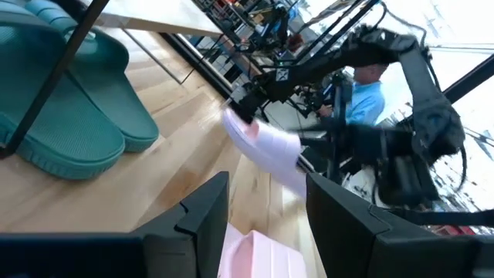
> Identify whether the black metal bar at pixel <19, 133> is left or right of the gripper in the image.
Left.
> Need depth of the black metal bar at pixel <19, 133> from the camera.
Roughly 0.181 meters.
